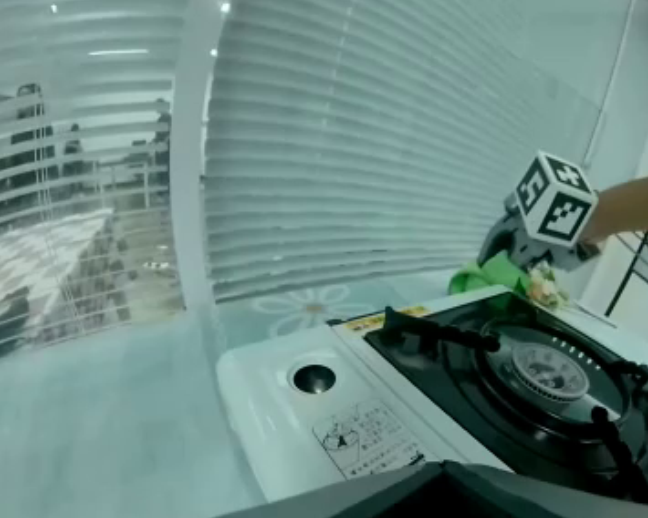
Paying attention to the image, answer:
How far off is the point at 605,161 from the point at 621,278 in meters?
0.890

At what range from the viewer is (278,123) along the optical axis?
362 millimetres

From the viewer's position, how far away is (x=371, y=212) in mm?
464

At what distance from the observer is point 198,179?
328 millimetres

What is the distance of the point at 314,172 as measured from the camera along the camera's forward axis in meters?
0.406

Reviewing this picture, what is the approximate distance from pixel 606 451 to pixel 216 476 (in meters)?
0.258

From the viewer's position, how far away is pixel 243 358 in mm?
164

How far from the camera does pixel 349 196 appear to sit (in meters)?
0.439

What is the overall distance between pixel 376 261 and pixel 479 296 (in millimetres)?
257

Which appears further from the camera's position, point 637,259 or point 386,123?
point 637,259

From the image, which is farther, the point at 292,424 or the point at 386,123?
the point at 386,123

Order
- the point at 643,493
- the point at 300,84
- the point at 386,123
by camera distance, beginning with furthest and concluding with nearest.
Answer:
the point at 386,123 > the point at 300,84 > the point at 643,493

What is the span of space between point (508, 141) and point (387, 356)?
1.994ft

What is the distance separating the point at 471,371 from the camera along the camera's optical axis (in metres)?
0.149

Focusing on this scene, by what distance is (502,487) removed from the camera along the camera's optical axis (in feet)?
0.174

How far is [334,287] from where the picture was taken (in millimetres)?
443

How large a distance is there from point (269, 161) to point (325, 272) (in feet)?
0.614

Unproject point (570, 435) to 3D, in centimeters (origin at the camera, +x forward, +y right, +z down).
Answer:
(8.9, 13.0, 9.5)

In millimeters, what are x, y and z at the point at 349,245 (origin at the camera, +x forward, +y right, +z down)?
(470, 41, -23)

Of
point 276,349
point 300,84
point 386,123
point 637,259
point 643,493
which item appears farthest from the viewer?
point 637,259

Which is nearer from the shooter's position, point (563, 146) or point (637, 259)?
point (563, 146)

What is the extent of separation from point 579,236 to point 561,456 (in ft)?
0.952

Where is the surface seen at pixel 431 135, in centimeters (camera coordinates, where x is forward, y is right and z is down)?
(45.1, 16.9, -22.1)
